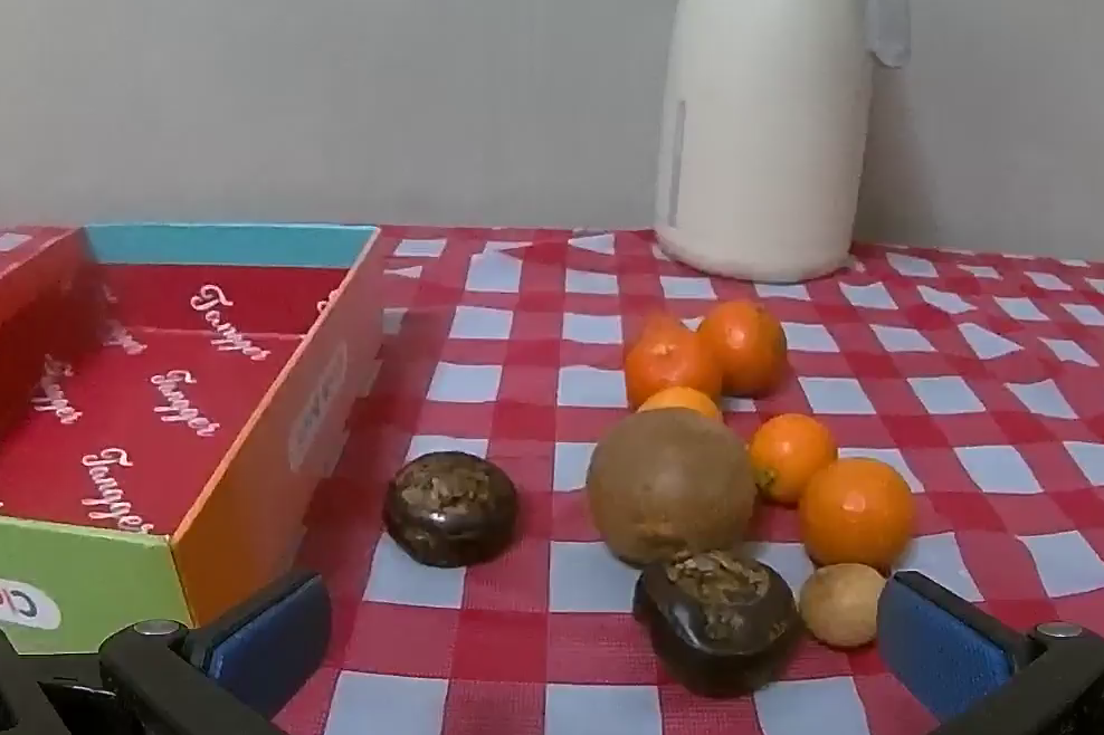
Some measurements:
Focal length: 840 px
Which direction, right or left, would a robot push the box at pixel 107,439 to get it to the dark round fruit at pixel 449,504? Right.
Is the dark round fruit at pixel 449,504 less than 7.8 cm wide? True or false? True.
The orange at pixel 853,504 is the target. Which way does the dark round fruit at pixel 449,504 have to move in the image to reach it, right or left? Right.
